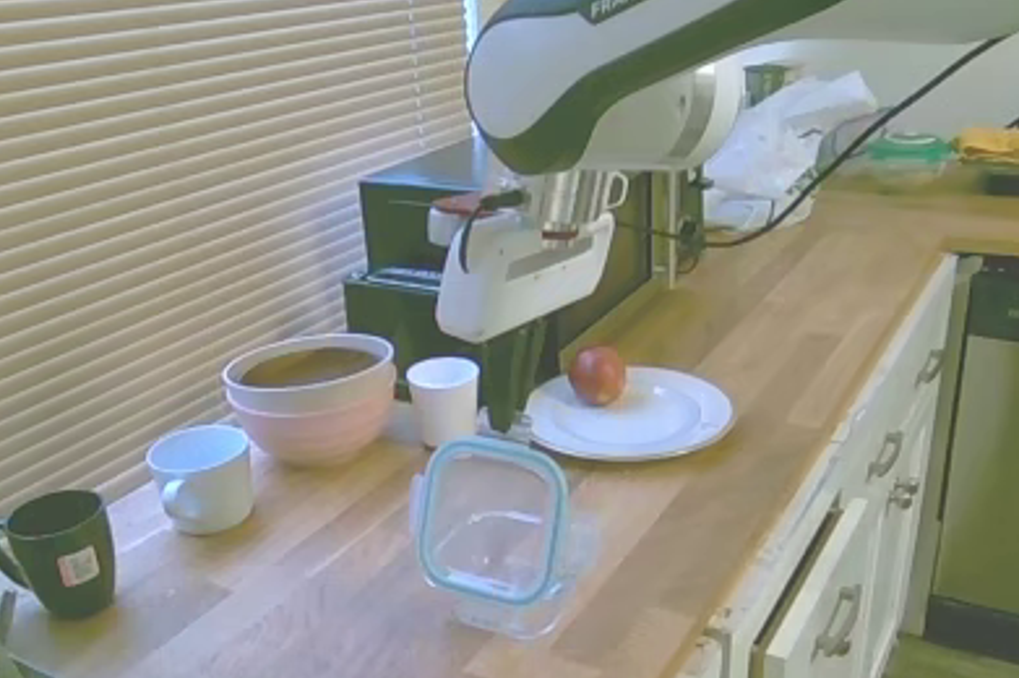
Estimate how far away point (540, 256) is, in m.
0.745
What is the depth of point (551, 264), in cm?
75.9
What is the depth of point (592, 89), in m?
0.538
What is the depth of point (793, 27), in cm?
47.7
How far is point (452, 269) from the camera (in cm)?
69.4
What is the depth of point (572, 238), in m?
0.743
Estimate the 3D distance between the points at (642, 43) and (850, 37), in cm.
9.8
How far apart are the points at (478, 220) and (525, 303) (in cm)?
8.6
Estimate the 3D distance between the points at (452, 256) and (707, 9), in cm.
25.7
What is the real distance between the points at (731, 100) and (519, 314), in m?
0.205
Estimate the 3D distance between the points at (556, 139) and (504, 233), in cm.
12.6
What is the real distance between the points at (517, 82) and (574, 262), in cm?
24.2
